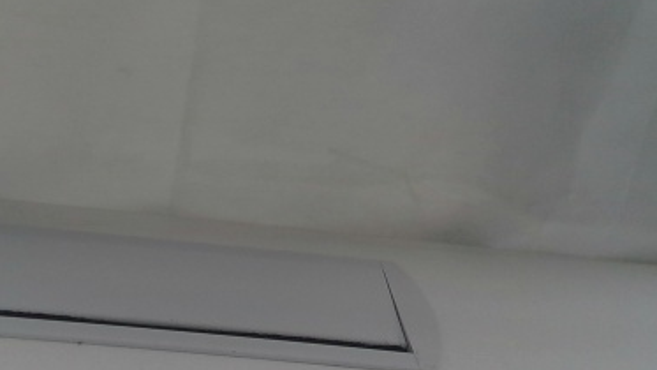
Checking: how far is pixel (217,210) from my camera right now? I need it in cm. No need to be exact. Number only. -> 59
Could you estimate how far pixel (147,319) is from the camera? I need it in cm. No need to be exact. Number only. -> 46
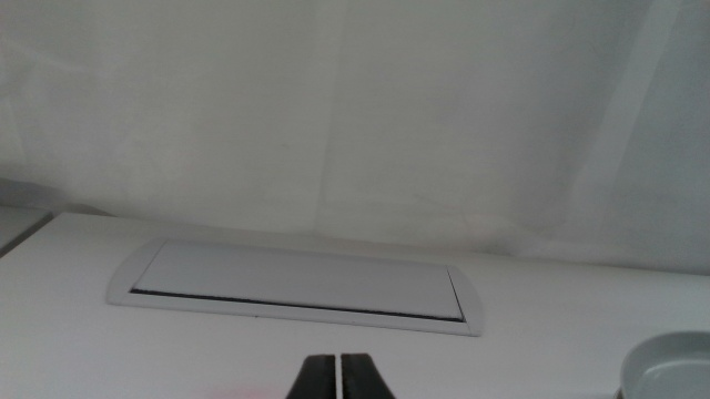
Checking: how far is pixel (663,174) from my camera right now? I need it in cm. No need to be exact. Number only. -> 56
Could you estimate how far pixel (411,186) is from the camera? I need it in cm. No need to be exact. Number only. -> 57
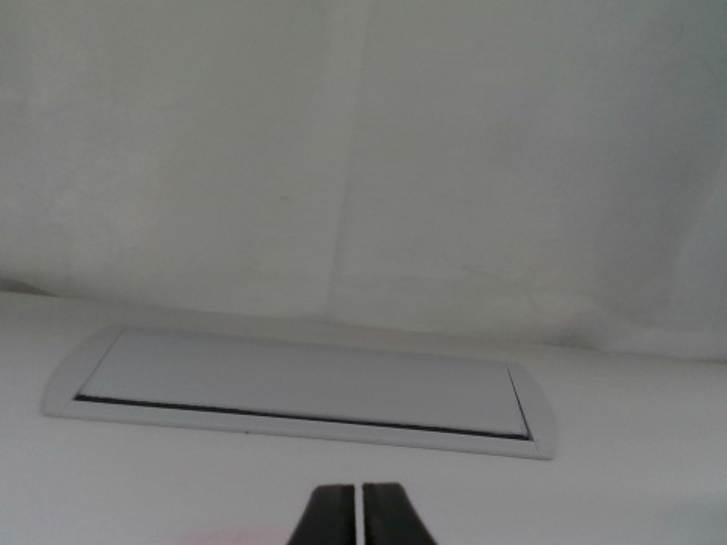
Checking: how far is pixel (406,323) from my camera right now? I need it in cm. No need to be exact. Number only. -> 59
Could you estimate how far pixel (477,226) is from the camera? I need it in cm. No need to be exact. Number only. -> 55
